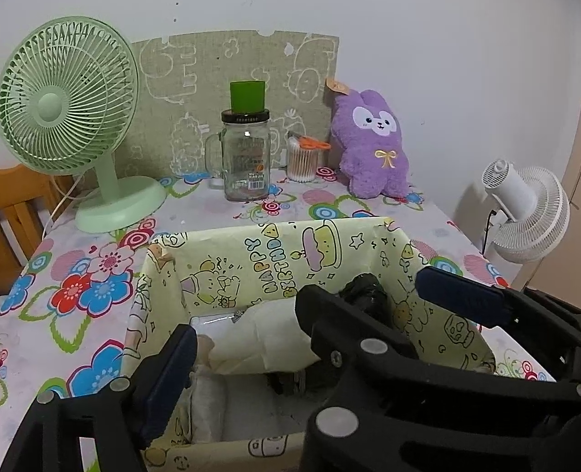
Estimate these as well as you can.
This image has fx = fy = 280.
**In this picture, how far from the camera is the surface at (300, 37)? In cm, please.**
43 cm

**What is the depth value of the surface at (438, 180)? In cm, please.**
68 cm

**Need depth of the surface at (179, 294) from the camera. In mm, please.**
205 mm

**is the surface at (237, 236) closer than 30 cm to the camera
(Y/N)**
Y

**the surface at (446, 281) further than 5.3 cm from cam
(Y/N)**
Y

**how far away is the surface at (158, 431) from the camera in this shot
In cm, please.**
6 cm

